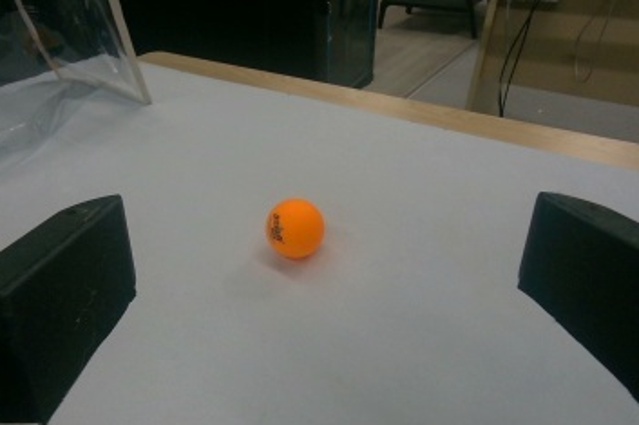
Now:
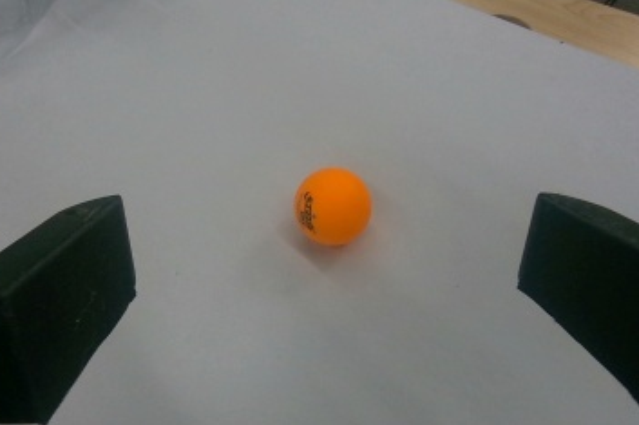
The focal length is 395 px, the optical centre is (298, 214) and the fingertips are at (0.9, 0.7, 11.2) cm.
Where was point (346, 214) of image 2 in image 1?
[307, 226]
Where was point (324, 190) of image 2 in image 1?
[288, 210]
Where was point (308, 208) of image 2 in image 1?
[277, 224]
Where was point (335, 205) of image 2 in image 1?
[297, 218]
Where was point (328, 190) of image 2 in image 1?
[291, 209]
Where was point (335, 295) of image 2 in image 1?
[305, 294]
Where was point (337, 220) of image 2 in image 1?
[300, 231]
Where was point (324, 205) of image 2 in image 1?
[289, 219]
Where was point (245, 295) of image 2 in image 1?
[229, 301]
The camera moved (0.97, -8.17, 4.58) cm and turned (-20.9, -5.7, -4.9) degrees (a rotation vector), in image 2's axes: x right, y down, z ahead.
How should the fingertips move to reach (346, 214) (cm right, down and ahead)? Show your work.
Same point in image 1: (307, 226)
Lens distortion: small
With the camera's turn undone = (307, 226) rotated by (20.9, 5.7, 4.9) degrees = (354, 79)
Parallax in y = 79 − 214 = -135 px
Pixels from centre = 79 − 214 = -135 px
Depth = (focal length × move down − pixels from centre × move ahead) ÷ parallax = (395 × (-8.17) − (-135) × 4.58) ÷ (-135) = (-3227.15 − (-618.3)) ÷ (-135) = -2608.85 ÷ (-135) = 19.3 cm
Right of the camera = (x − centre x) × depth ÷ focal length = (346 − 298) × 19.3 ÷ 395 = 2.3 cm
Down from the camera = (y − centre y) × depth ÷ focal length = (214 − 214) × 19.3 ÷ 395 = 0.0 cm
From the fingertips = (right, down, depth) − fingertips = (2.3, 0.0, 19.3) − (0.9, 0.7, 11.2) = (1.4, -0.7, 8.1) cm
Between the fingers? no
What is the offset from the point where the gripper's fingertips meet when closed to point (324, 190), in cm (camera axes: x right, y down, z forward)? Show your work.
Same point in image 1: (288, 210)
Lens distortion: small
With the camera's turn undone = (288, 210) rotated by (20.9, 5.7, 4.9) degrees = (335, 59)
Parallax in y = 59 − 190 = -131 px
Pixels from centre = 59 − 214 = -155 px
Depth = (focal length × move down − pixels from centre × move ahead) ÷ parallax = (395 × (-8.17) − (-155) × 4.58) ÷ (-131) = (-3227.15 − (-709.9)) ÷ (-131) = -2517.25 ÷ (-131) = 19.2 cm
Right of the camera = (x − centre x) × depth ÷ focal length = (324 − 298) × 19.2 ÷ 395 = 1.3 cm
Down from the camera = (y − centre y) × depth ÷ focal length = (190 − 214) × 19.2 ÷ 395 = -1.2 cm
From the fingertips = (right, down, depth) − fingertips = (1.3, -1.2, 19.2) − (0.9, 0.7, 11.2) = (0.4, -1.9, 8.0) cm
Between the fingers? no
